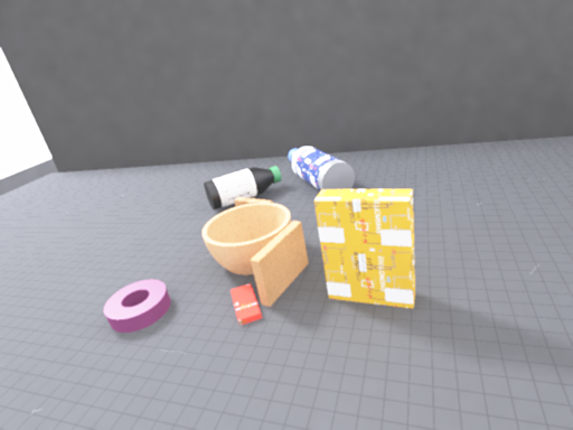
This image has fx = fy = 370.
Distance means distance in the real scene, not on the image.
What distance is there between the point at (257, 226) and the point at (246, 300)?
Approximately 14.7 centimeters
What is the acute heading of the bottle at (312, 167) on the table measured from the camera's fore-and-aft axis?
Approximately 17°
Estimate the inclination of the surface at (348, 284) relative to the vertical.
Approximately 0°
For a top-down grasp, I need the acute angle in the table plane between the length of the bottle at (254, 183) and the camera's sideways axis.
Approximately 25°
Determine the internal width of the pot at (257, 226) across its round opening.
Approximately 10.4 centimeters
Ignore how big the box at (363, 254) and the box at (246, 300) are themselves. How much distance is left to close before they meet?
Approximately 7.4 centimeters
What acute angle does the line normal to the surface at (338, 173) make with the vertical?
Approximately 90°
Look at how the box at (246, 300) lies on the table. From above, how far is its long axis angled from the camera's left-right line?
Approximately 74°
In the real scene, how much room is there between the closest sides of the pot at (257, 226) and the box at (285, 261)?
Approximately 1.1 centimeters
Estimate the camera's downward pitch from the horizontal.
Approximately 26°
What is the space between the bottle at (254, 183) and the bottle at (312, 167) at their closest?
Approximately 3.2 centimeters
